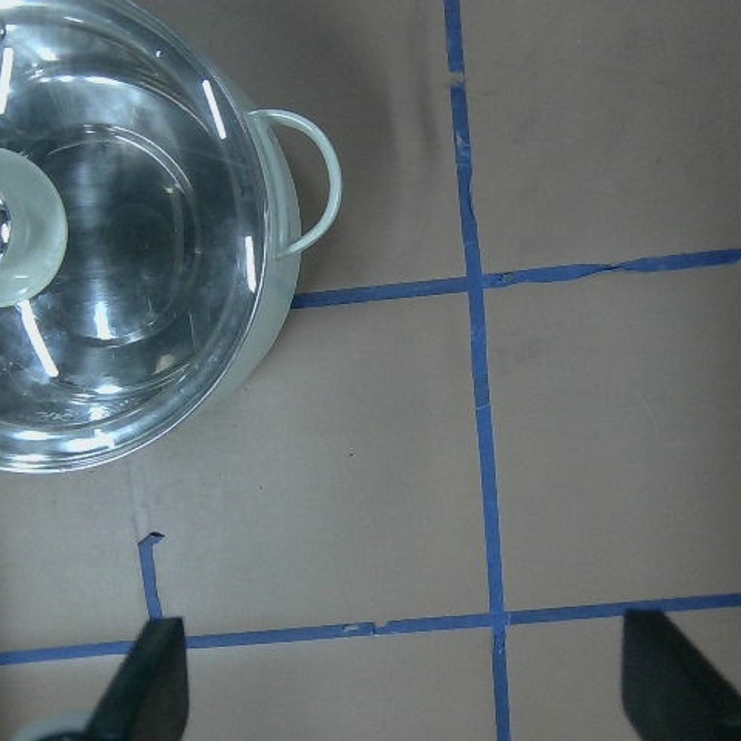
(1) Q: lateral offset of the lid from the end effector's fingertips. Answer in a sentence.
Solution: Seen from the wrist camera, the lid is offset from the fingertips by 148 millimetres to the left.
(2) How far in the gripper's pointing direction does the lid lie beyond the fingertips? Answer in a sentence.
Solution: The approach depth from the fingertips to the lid is about 146 millimetres.
